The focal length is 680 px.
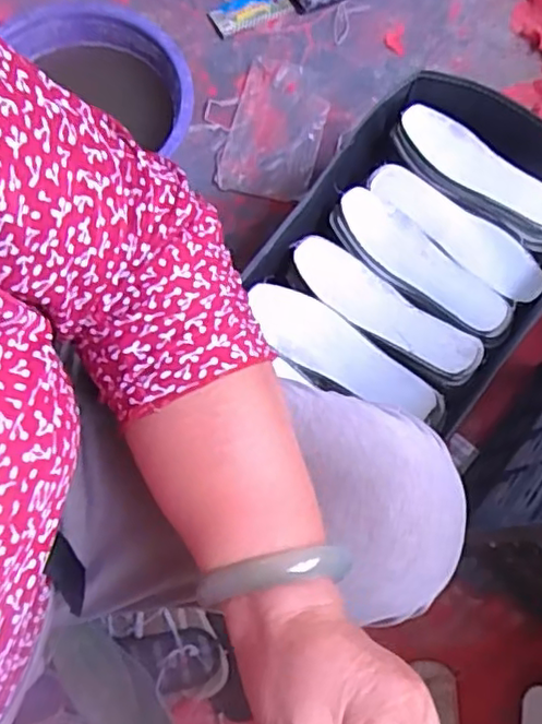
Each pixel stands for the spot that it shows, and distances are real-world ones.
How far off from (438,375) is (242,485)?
0.435 metres

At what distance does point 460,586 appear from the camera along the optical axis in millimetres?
801

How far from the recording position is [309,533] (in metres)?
0.322

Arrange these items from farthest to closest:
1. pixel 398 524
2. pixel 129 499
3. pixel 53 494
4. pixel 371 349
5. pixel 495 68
pixel 495 68, pixel 371 349, pixel 129 499, pixel 398 524, pixel 53 494

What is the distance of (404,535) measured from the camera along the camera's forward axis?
0.362m

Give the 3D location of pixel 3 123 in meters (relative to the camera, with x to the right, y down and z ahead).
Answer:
(-0.101, -0.090, 0.253)

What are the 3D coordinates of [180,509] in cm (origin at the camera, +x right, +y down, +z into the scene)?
(-4.3, 7.0, 33.1)

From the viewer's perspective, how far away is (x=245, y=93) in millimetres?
986

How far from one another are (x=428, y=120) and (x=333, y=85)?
0.252 m

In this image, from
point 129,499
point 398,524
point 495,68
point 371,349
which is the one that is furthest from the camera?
point 495,68

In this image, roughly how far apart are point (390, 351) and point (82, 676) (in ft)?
1.594

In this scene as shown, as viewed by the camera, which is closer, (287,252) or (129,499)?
(129,499)

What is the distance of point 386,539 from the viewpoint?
0.361 meters

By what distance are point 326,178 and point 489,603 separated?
51.6cm

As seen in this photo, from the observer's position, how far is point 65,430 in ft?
1.081

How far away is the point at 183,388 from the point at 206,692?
55.1cm

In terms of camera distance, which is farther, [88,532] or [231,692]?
[231,692]

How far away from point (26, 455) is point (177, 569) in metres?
0.154

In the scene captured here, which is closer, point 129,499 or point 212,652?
point 129,499

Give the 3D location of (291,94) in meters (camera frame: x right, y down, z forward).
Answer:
(0.030, -0.392, 0.980)

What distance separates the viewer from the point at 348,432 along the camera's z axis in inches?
15.25

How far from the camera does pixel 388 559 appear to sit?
364mm

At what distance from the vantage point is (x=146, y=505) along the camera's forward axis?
40.4 cm
